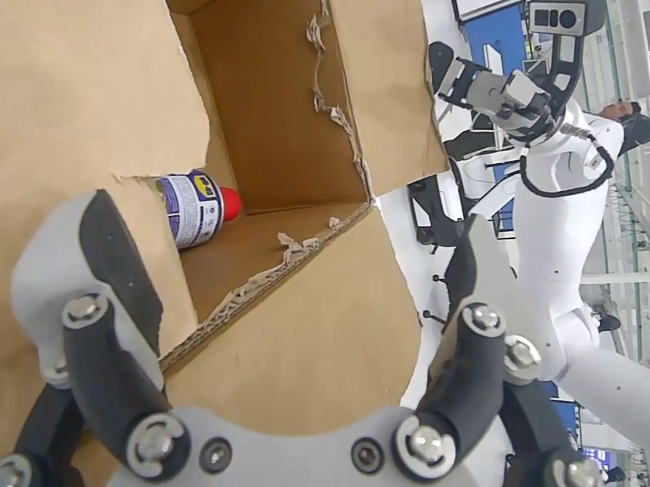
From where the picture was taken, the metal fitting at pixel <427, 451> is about 5.6 centimetres away.
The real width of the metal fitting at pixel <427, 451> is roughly 1.0 centimetres.
